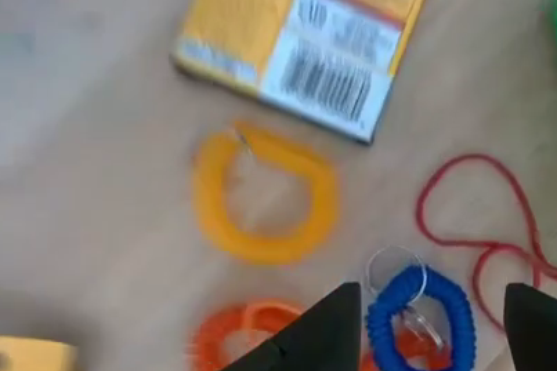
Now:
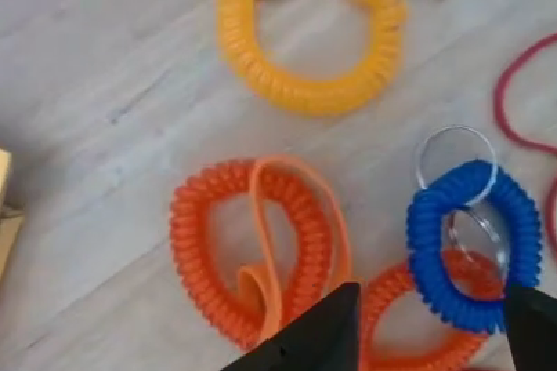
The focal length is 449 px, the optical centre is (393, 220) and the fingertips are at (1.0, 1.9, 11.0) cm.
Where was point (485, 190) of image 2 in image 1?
[422, 287]
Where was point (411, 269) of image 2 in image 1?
[375, 359]
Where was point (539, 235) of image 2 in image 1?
[470, 311]
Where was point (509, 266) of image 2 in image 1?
[451, 341]
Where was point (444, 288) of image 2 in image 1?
[403, 368]
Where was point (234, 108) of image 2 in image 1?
[221, 269]
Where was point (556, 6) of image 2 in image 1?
[449, 139]
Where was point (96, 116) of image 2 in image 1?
[121, 297]
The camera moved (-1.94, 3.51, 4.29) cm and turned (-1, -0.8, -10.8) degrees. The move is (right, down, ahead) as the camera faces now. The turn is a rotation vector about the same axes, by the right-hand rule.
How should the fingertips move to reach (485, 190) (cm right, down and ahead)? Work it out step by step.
Same point in image 1: (422, 287)
Lens distortion: small
With the camera's turn undone = (422, 287) rotated by (1, 0.8, 10.8) degrees = (416, 284)
Disparity in y = 284 - 190 = 94 px
Pixels from centre = 284 - 220 = 64 px
Depth = (focal length * move down - pixels from centre * move ahead) / disparity = (449 * 3.51 - 64 * 4.29) / 94 = (1575.99 - 274.56) / 94 = 1301.43 / 94 = 13.8 cm
Right of the camera = (x - centre x) * depth / focal length = (485 - 393) * 13.8 / 449 = 2.8 cm
Down from the camera = (y - centre y) * depth / focal length = (190 - 220) * 13.8 / 449 = -0.9 cm
Offset = (right, down, depth) - fingertips = (2.8, -0.9, 13.8) - (1.0, 1.9, 11.0) = (1.8, -2.8, 2.8) cm
If I closed now, would that point be between the fingertips? no
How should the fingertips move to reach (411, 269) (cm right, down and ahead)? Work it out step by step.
Same point in image 1: (375, 359)
Lens distortion: small
With the camera's turn undone = (375, 359) rotated by (1, 0.8, 10.8) degrees = (356, 345)
Disparity in y = 345 - 269 = 76 px
Pixels from centre = 345 - 220 = 125 px
Depth = (focal length * move down - pixels from centre * move ahead) / disparity = (449 * 3.51 - 125 * 4.29) / 76 = (1575.99 - 536.25) / 76 = 1039.74 / 76 = 13.7 cm
Right of the camera = (x - centre x) * depth / focal length = (411 - 393) * 13.7 / 449 = 0.5 cm
Down from the camera = (y - centre y) * depth / focal length = (269 - 220) * 13.7 / 449 = 1.5 cm
Offset = (right, down, depth) - fingertips = (0.5, 1.5, 13.7) - (1.0, 1.9, 11.0) = (-0.5, -0.4, 2.7) cm
If I closed now, would that point be between the fingertips? no
